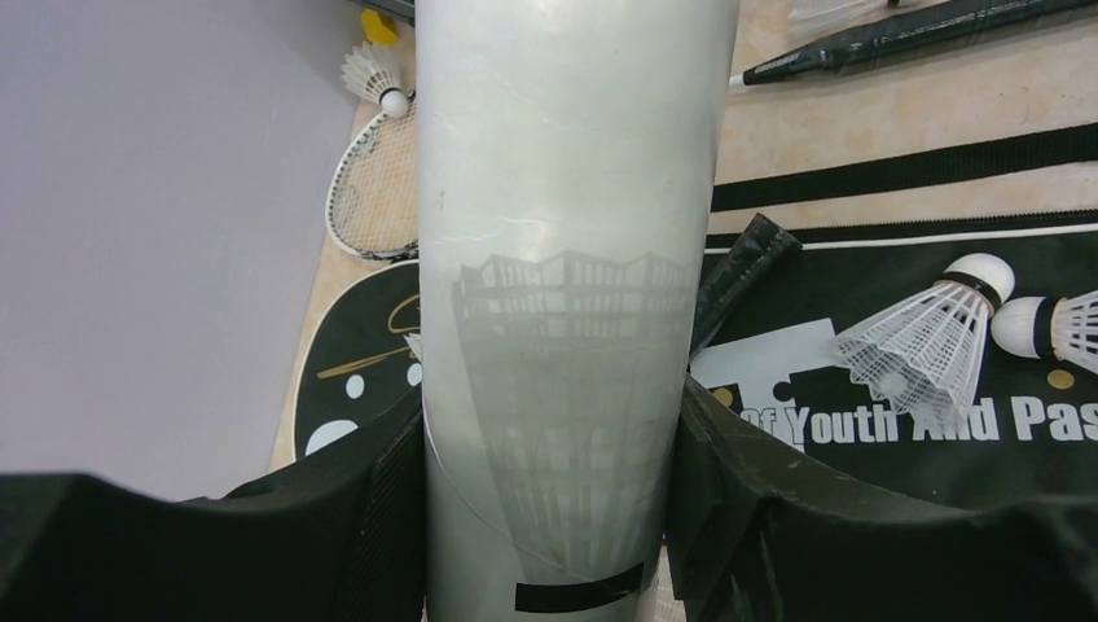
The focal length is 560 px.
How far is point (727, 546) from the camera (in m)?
0.08
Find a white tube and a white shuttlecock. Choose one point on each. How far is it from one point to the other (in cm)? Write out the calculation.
White tube: at (574, 87), depth: about 7.8 cm
White shuttlecock: at (909, 350), depth: about 23.2 cm
Gap in the image plane: about 15.2 cm
Depth gap = 23.2 - 7.8 = 15.4 cm
Total distance = sqrt(gap in the image plane^2 + depth gap^2) = sqrt(15.2^2 + 15.4^2) = 21.6 cm
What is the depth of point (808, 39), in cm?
35.2
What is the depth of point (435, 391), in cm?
9.6
